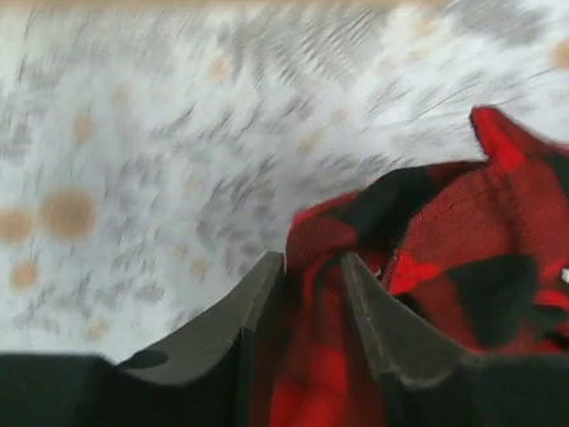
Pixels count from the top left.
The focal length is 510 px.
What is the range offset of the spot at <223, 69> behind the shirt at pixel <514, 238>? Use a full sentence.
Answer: The depth gap between the shirt at pixel <514, 238> and the farther spot at <223, 69> is 28.0 cm.
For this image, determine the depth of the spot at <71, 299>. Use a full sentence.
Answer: Measured from the camera, the spot at <71, 299> is 39.8 cm away.
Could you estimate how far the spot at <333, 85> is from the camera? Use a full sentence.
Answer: The estimated depth of the spot at <333, 85> from the camera is 42.7 cm.
